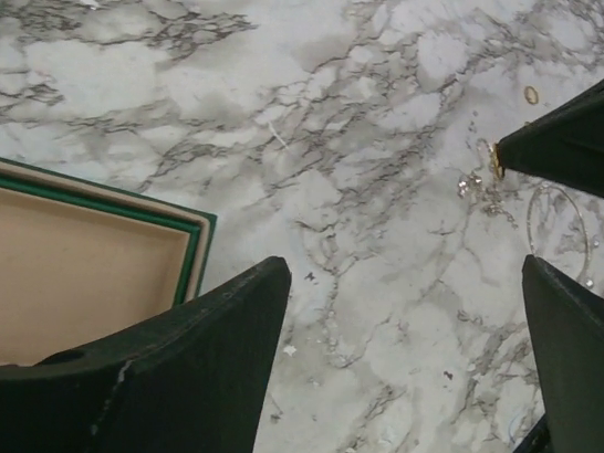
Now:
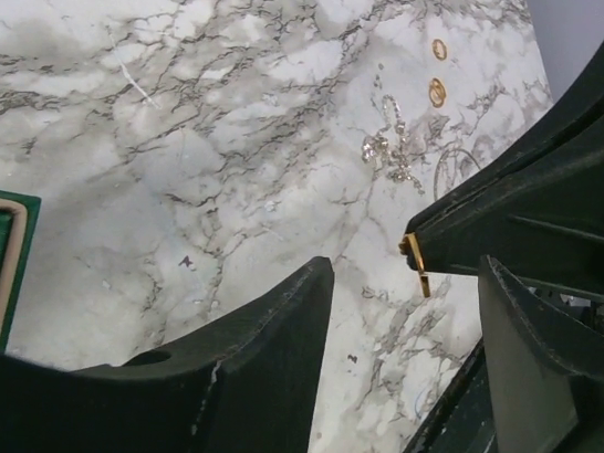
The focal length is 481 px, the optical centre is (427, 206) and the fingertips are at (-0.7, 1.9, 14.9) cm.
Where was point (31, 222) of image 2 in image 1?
[211, 232]
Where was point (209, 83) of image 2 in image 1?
[331, 133]
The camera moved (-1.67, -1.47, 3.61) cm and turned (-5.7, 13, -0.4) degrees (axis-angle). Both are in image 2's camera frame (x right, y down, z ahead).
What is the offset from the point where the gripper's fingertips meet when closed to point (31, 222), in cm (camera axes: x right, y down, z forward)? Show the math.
Match in image 1: (211, 232)
Lens distortion: small
Corrected for the turn = (211, 232) rotated by (5.7, -13, 0.4) degrees = (62, 182)
Disparity in y = 182 - 222 = -40 px
Pixels from centre = 182 - 206 = -24 px
Depth = (focal length × move down - pixels from centre × move ahead) / disparity = (481 × (-1.47) - (-24) × 3.61) / (-40) = (-707.07 - (-86.64)) / (-40) = -620.43 / (-40) = 15.5 cm
Right of the camera ≈ -13.0 cm
Down from the camera ≈ 0.5 cm
From the fingertips = (right, down, depth) - fingertips = (-13.0, 0.5, 15.5) - (-0.7, 1.9, 14.9) = (-12.3, -1.4, 0.6) cm
Between the fingers? no
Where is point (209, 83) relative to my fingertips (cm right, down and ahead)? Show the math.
Match in image 1: (331, 133)
Lens distortion: small
Corrected for the turn = (331, 133) rotated by (5.7, -13, 0.4) degrees = (207, 74)
Disparity in y = 74 - 83 = -9 px, too small to triangulate
Estimated depth ≈ 27.2 cm
Right of the camera = (x - centre x) × depth / focal length = (209 - 427) × 27.2 / 481 = -12.3 cm
Down from the camera = (y - centre y) × depth / focal length = (83 - 206) × 27.2 / 481 = -7.0 cm
From the fingertips = (right, down, depth) - fingertips = (-12.3, -7.0, 27.2) - (-0.7, 1.9, 14.9) = (-11.6, -8.9, 12.3) cm
Between the fingers? no
